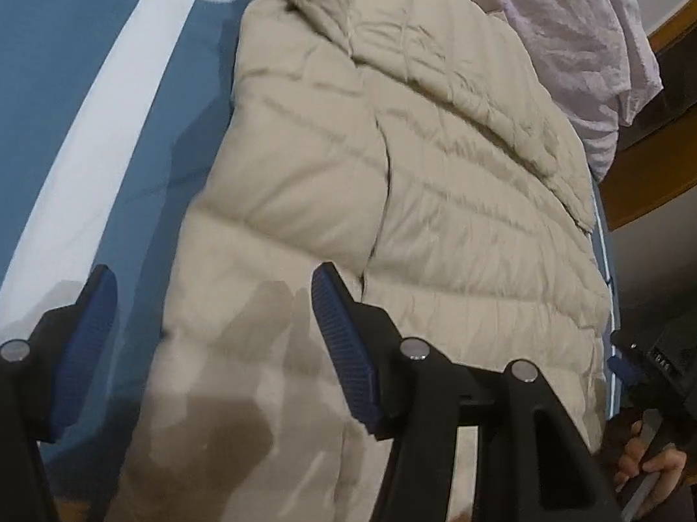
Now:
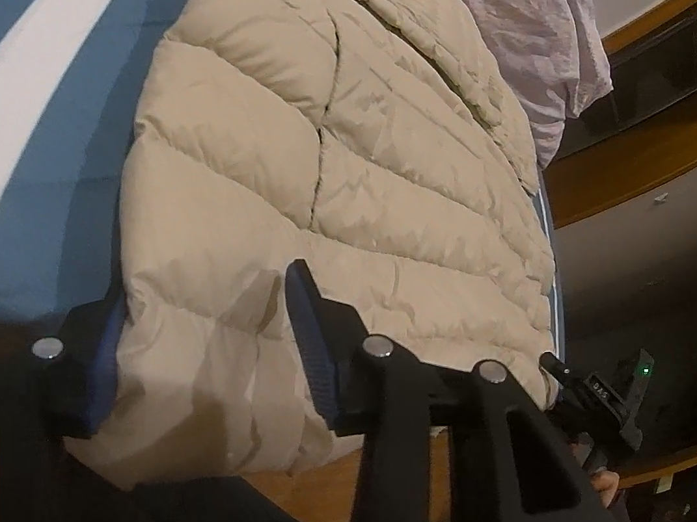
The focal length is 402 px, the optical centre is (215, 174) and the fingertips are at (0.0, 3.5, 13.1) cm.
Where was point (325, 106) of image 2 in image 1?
[371, 249]
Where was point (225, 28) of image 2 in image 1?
[261, 194]
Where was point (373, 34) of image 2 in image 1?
[423, 125]
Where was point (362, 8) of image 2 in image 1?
[410, 92]
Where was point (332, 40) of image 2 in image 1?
[382, 163]
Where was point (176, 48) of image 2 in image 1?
[206, 229]
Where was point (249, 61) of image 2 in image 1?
[291, 227]
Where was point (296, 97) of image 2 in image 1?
[342, 253]
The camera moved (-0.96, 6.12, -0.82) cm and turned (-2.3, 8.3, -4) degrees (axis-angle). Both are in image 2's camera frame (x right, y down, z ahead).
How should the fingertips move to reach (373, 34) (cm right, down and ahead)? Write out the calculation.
Same point in image 1: (423, 125)
Lens distortion: too large to triangulate
Depth ≈ 24.0 cm
Right of the camera ≈ 10.5 cm
Down from the camera ≈ -9.3 cm
From the fingertips = (right, down, depth) − fingertips = (10.5, -9.3, 24.0) − (0.0, 3.5, 13.1) = (10.5, -12.8, 10.9) cm
Between the fingers? no
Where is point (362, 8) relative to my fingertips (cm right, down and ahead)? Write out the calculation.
Same point in image 1: (410, 92)
Lens distortion: too large to triangulate
Depth ≈ 24.7 cm
Right of the camera ≈ 10.1 cm
Down from the camera ≈ -11.5 cm
From the fingertips = (right, down, depth) − fingertips = (10.1, -11.5, 24.7) − (0.0, 3.5, 13.1) = (10.1, -15.0, 11.6) cm
Between the fingers? no
